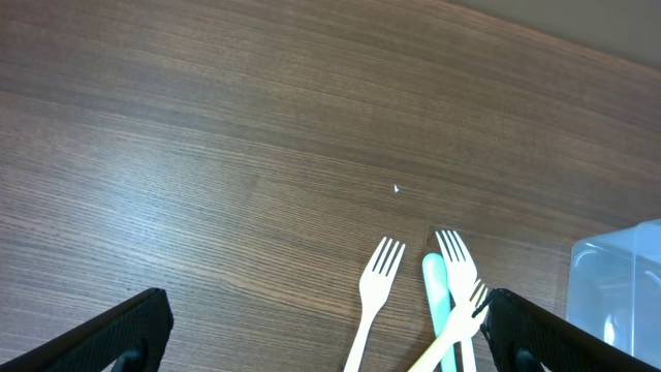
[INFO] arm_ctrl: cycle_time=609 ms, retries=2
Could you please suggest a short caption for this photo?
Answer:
Plastic cutlery on a wooden surface
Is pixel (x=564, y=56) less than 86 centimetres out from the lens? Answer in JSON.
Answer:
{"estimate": true}
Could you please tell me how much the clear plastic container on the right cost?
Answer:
Can't tell from the photo
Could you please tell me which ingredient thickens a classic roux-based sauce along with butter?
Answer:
Flour
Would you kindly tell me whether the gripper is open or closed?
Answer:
The gripper is open, with its two black fingers spread wide apart.
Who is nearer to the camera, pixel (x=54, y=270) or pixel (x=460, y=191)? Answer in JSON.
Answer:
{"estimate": "pixel (x=54, y=270)"}
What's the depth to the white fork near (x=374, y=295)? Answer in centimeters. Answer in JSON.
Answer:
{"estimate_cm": 28.3}
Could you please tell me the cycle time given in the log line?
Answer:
The cycle time in the log line is 609 ms.
